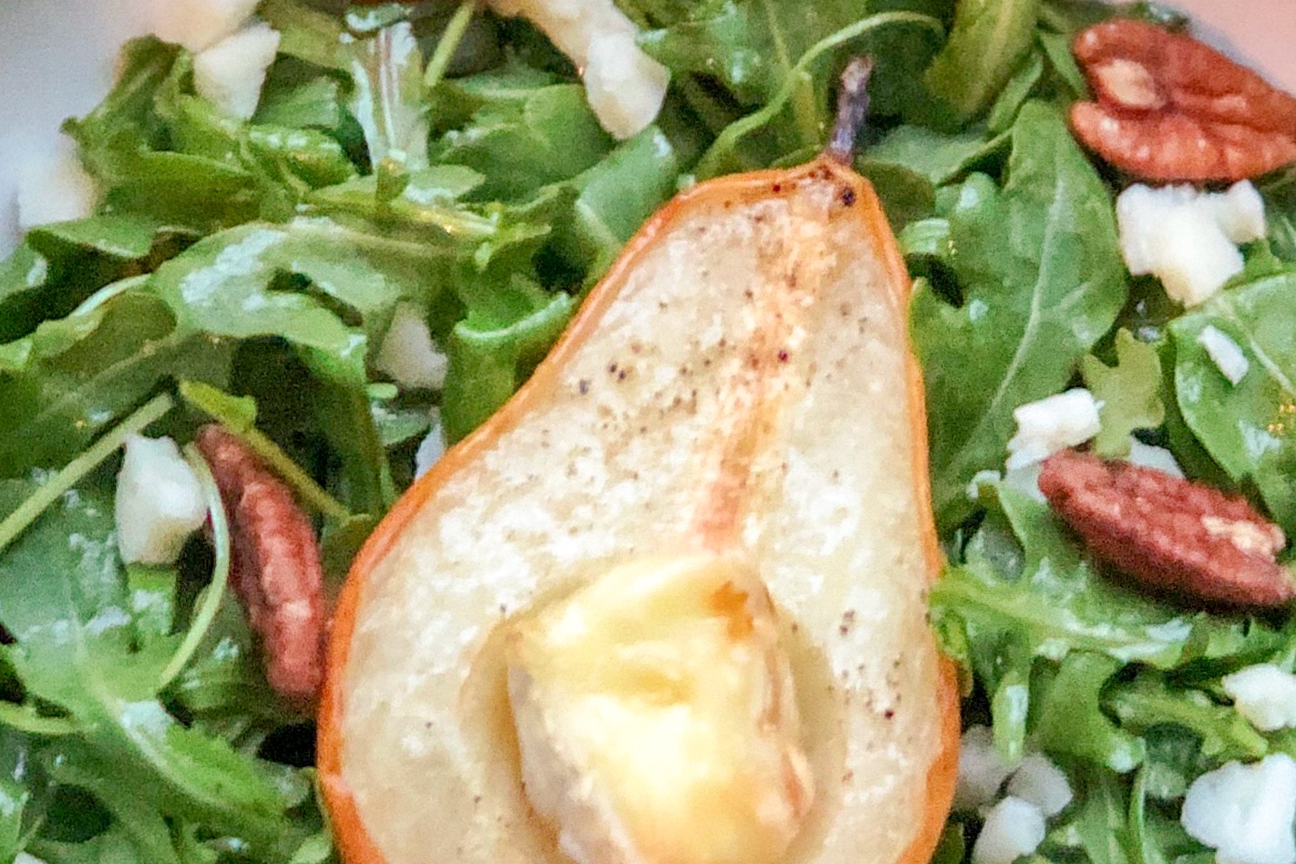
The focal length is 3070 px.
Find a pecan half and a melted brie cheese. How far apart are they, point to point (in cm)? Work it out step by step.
Pecan half: at (272, 566), depth ≈ 30.5 cm
Melted brie cheese: at (661, 732), depth ≈ 29.5 cm
Offset across the image ≈ 4.0 cm
Depth offset = 30.5 − 29.5 = 1.0 cm
Straight-line distance = √(offset across the image² + depth offset²) = √(4.0² + 1.0²) = 4.1 cm
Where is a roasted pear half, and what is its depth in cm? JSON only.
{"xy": [661, 651], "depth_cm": 29.4}
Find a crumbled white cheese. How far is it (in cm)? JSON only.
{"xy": [590, 42], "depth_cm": 32.4}
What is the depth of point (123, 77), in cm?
33.1
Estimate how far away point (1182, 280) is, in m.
0.315
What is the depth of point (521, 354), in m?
0.311
